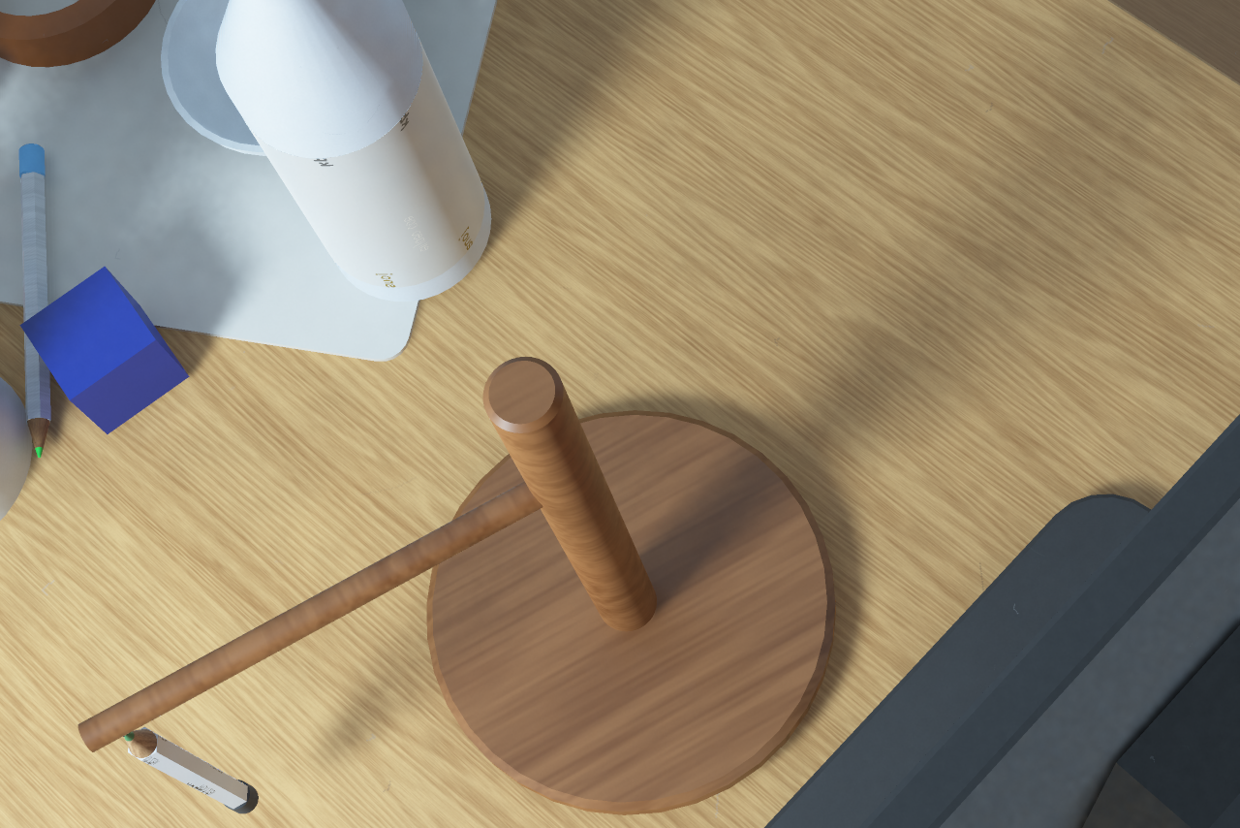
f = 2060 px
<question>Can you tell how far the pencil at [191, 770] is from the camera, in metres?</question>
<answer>0.691 metres</answer>
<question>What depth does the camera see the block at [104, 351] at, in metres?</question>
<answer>0.820 metres</answer>
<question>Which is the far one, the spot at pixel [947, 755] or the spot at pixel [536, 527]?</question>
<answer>the spot at pixel [536, 527]</answer>
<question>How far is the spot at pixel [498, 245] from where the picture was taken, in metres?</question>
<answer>0.862 metres</answer>
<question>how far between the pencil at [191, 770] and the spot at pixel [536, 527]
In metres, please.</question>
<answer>0.174 metres</answer>
